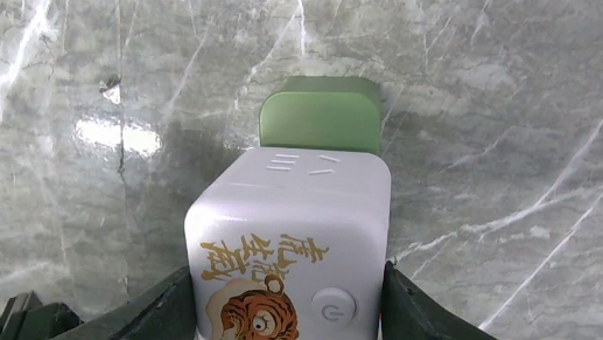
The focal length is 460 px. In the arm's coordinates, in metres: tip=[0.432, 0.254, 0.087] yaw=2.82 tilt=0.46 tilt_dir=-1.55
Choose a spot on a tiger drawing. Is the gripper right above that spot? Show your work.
Tiger drawing: pixel (257, 317)
Where the gripper would land: (287, 277)
Error right in the picture ≈ -0.005 m
Error up in the picture ≈ -0.004 m
Picture right, in the arm's axes = (cos(yaw), sin(yaw)) = (cos(2.82), sin(2.82)) = (-0.949, 0.316)
Picture up, in the arm's axes = (-sin(yaw), cos(yaw)) = (-0.316, -0.949)
Move = error right × picture right + error up × picture up = -0.005 × (-0.949, 0.316) + (-0.004) × (-0.316, -0.949) = (0.006, 0.002) m
Target = tip + move = (0.432, 0.254) + (0.006, 0.002) = (0.438, 0.256) m
Distance to move = √(0.006² + 0.002²) = 0.006 m
Lined up (within 0.02 m)? 0.006 < 0.02, so yes
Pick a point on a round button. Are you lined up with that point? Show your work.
Round button: pixel (335, 307)
Where the gripper would land: (287, 277)
Error right in the picture ≈ 0.017 m
Error up in the picture ≈ 0.002 m
Picture right, in the arm's axes = (cos(yaw), sin(yaw)) = (cos(2.82), sin(2.82)) = (-0.949, 0.316)
Picture up, in the arm's axes = (-sin(yaw), cos(yaw)) = (-0.316, -0.949)
Move = error right × picture right + error up × picture up = 0.017 × (-0.949, 0.316) + 0.002 × (-0.316, -0.949) = (-0.017, 0.003) m
Target = tip + move = (0.432, 0.254) + (-0.017, 0.003) = (0.415, 0.257) m
Distance to move = √((-0.017)² + 0.003²) = 0.017 m
Lined up (within 0.02 m)? 0.017 < 0.02, so yes
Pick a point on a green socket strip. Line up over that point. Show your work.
Green socket strip: pixel (316, 112)
Where the gripper would land: (287, 277)
Error right in the picture ≈ 0.003 m
Error up in the picture ≈ 0.043 m
Picture right, in the arm's axes = (cos(yaw), sin(yaw)) = (cos(2.82), sin(2.82)) = (-0.949, 0.316)
Picture up, in the arm's axes = (-sin(yaw), cos(yaw)) = (-0.316, -0.949)
Move = error right × picture right + error up × picture up = 0.003 × (-0.949, 0.316) + 0.043 × (-0.316, -0.949) = (-0.016, -0.040) m
Target = tip + move = (0.432, 0.254) + (-0.016, -0.040) = (0.416, 0.214) m
Distance to move = √((-0.016)² + (-0.040)²) = 0.043 m
Lined up to begin with (within 0.02 m)? 0.043 ≥ 0.02, so no
